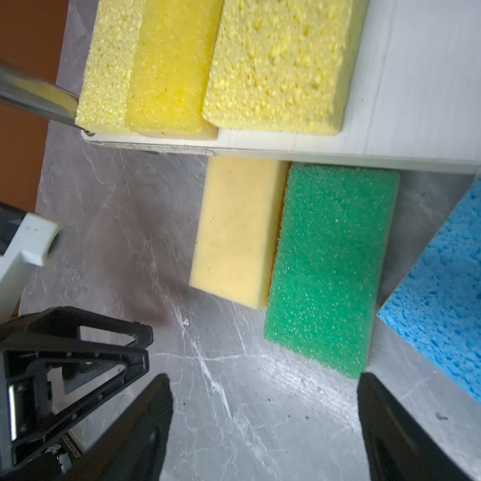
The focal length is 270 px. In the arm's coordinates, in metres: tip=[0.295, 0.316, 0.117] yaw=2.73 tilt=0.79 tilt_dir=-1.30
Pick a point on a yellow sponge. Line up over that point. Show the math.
Yellow sponge: pixel (287, 44)
Where the gripper would land: (335, 335)
Gap right in the image ≈ 0.002 m
Gap up in the image ≈ 0.136 m
Image right, in the arm's axes = (cos(yaw), sin(yaw)) = (cos(2.73), sin(2.73)) = (-0.916, 0.400)
Image up, in the arm's axes = (-sin(yaw), cos(yaw)) = (-0.400, -0.916)
Move = gap right × image right + gap up × image up = 0.002 × (-0.916, 0.400) + 0.136 × (-0.400, -0.916) = (-0.056, -0.124) m
New position = tip + move = (0.295, 0.316) + (-0.056, -0.124) = (0.239, 0.192) m
Length of the move = √((-0.056)² + (-0.124)²) = 0.136 m
Lined up already (within 0.02 m)? 0.136 ≥ 0.02, so no
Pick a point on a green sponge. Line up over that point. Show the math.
Green sponge: pixel (338, 201)
Where the gripper would land: (335, 335)
Gap right in the image ≈ 0.004 m
Gap up in the image ≈ 0.077 m
Image right, in the arm's axes = (cos(yaw), sin(yaw)) = (cos(2.73), sin(2.73)) = (-0.916, 0.400)
Image up, in the arm's axes = (-sin(yaw), cos(yaw)) = (-0.400, -0.916)
Move = gap right × image right + gap up × image up = 0.004 × (-0.916, 0.400) + 0.077 × (-0.400, -0.916) = (-0.034, -0.069) m
New position = tip + move = (0.295, 0.316) + (-0.034, -0.069) = (0.261, 0.247) m
Length of the move = √((-0.034)² + (-0.069)²) = 0.077 m
Lined up already (within 0.02 m)? 0.077 ≥ 0.02, so no
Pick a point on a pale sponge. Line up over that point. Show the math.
Pale sponge: pixel (234, 254)
Where the gripper would land: (335, 335)
Gap right in the image ≈ -0.078 m
Gap up in the image ≈ 0.048 m
Image right, in the arm's axes = (cos(yaw), sin(yaw)) = (cos(2.73), sin(2.73)) = (-0.916, 0.400)
Image up, in the arm's axes = (-sin(yaw), cos(yaw)) = (-0.400, -0.916)
Move = gap right × image right + gap up × image up = -0.078 × (-0.916, 0.400) + 0.048 × (-0.400, -0.916) = (0.052, -0.075) m
New position = tip + move = (0.295, 0.316) + (0.052, -0.075) = (0.347, 0.241) m
Length of the move = √(0.052² + (-0.075)²) = 0.091 m
Lined up already (within 0.02 m)? 0.091 ≥ 0.02, so no
